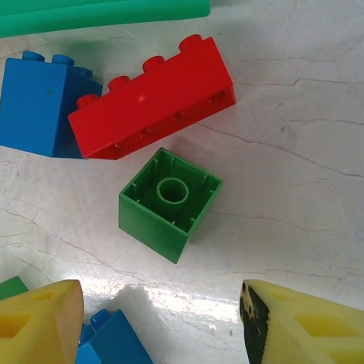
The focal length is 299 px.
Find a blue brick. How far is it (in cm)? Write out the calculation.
Pixel: (42, 106)
Opposite edges: (42, 155), (56, 54)
Span in the image = √((56 - 42)² + (155 - 54)²) = 102 px
Real span ≈ 4.3 cm
Depth = focal length × real span / span in the image = 299 × 4.3 / 102 = 12.6 cm
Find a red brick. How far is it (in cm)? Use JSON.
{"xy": [152, 98], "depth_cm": 10.9}
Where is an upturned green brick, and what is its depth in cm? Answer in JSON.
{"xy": [168, 201], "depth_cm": 11.8}
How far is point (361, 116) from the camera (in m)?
0.117
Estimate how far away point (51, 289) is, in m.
0.083
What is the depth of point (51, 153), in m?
0.124
